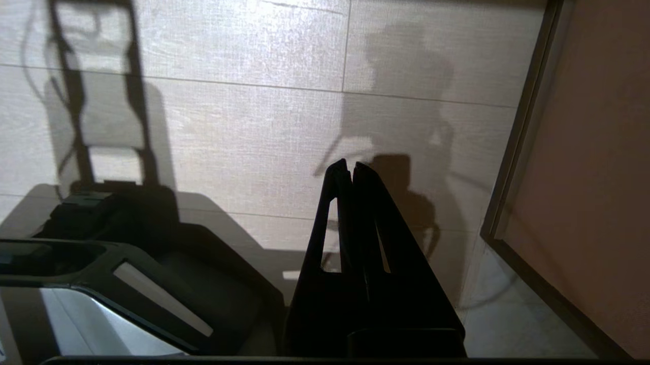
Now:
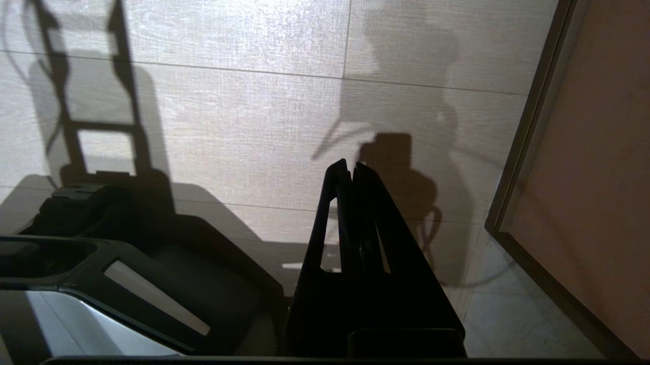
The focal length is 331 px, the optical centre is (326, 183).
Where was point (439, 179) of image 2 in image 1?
[435, 187]
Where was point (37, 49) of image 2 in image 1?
[52, 65]
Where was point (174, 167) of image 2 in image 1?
[179, 176]
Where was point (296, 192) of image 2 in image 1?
[297, 201]
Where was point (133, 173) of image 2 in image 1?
[139, 182]
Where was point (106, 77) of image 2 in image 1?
[117, 91]
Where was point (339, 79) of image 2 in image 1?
[338, 92]
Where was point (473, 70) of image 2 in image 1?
[464, 84]
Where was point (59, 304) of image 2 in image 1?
[70, 301]
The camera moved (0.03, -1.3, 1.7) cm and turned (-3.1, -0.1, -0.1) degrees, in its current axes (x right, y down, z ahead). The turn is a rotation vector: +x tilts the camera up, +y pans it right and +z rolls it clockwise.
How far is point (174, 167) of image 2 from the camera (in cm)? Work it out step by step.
In image 1: (179, 176)
Lens distortion: small
Corrected for the turn = (179, 176) rotated by (3.1, 0.1, 0.1) degrees = (179, 158)
Disparity in y = 158 - 167 = -9 px, too small to triangulate
Depth ≈ 48.0 cm
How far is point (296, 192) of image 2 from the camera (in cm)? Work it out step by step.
In image 1: (297, 201)
Lens distortion: small
Corrected for the turn = (297, 201) rotated by (3.1, 0.1, 0.1) degrees = (298, 183)
Disparity in y = 183 - 192 = -9 px, too small to triangulate
Depth ≈ 49.3 cm
